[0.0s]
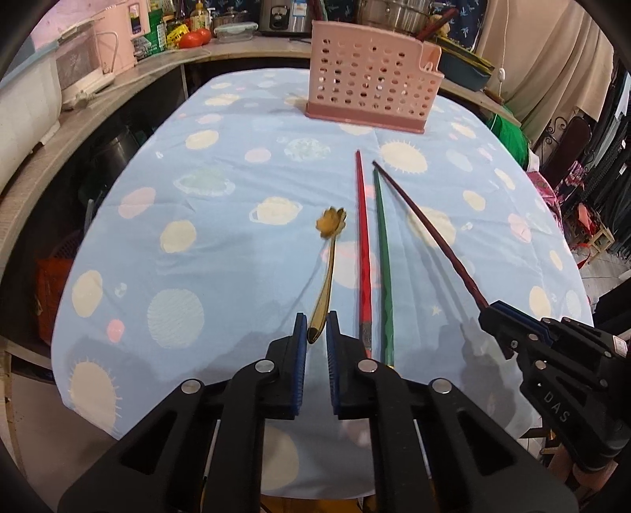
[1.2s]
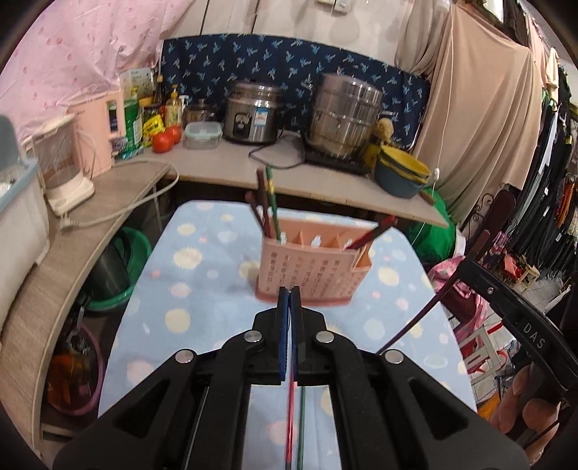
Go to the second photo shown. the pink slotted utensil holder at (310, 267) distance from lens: 0.334 meters
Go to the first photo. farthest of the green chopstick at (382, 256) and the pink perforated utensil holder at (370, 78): the pink perforated utensil holder
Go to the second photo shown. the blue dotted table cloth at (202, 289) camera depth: 0.380 meters
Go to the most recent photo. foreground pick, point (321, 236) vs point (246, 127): point (321, 236)
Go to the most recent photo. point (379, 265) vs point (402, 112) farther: point (402, 112)
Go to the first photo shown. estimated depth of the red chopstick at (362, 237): 0.198 meters
